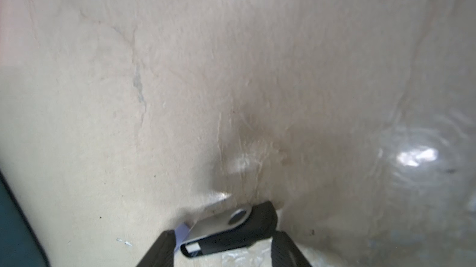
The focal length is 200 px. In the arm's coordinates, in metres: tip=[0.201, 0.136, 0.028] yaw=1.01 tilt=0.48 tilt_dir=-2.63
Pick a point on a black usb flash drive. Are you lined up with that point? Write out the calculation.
Black usb flash drive: at (229, 232)
Where the gripper would land: (225, 244)
Gap right in the image ≈ 0.000 m
Gap up in the image ≈ 0.005 m
Image right, in the arm's axes = (cos(yaw), sin(yaw)) = (cos(1.01), sin(1.01)) = (0.532, 0.847)
Image up, in the arm's axes = (-sin(yaw), cos(yaw)) = (-0.847, 0.532)
Move = gap right × image right + gap up × image up = 0.000 × (0.532, 0.847) + 0.005 × (-0.847, 0.532) = (-0.004, 0.003) m
Target = tip + move = (0.201, 0.136) + (-0.004, 0.003) = (0.197, 0.139) m
Length of the move = √((-0.004)² + 0.003²) = 0.005 m
Lined up (within 0.02 m)? 0.005 < 0.02, so yes
